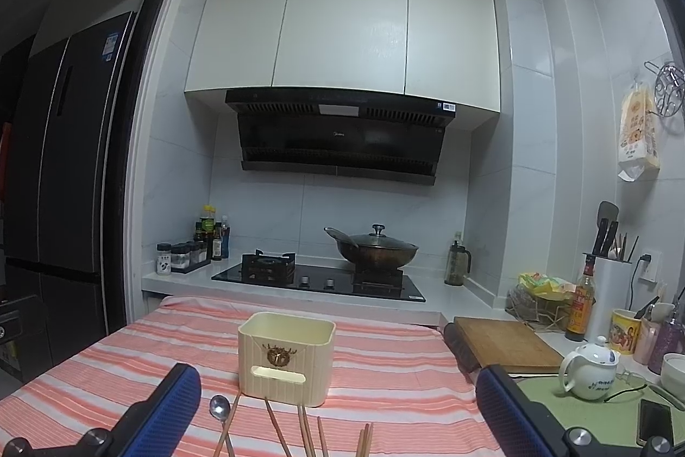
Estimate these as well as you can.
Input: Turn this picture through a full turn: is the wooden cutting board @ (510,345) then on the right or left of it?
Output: Right.
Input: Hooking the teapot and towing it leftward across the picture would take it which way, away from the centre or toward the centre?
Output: Toward the centre.
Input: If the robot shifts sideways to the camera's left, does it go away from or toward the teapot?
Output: Away from.
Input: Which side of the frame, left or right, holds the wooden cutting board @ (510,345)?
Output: Right.
